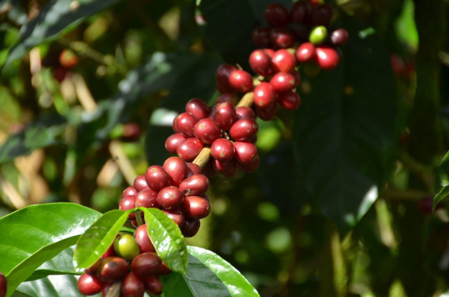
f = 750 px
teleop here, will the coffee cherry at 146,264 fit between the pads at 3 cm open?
Yes
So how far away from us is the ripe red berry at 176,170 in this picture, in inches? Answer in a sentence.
The distance between the lens and the ripe red berry at 176,170 is 14.5 in.
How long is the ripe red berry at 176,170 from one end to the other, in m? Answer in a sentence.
The maximum extent of the ripe red berry at 176,170 is roughly 0.014 m.
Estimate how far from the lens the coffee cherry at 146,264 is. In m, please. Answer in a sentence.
The camera sees the coffee cherry at 146,264 at a depth of 0.338 m.
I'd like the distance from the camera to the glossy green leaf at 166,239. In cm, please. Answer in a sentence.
The camera sees the glossy green leaf at 166,239 at a depth of 32.8 cm.
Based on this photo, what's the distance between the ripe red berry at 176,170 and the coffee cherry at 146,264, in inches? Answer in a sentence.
The real-world distance between the ripe red berry at 176,170 and the coffee cherry at 146,264 is approximately 2.1 in.
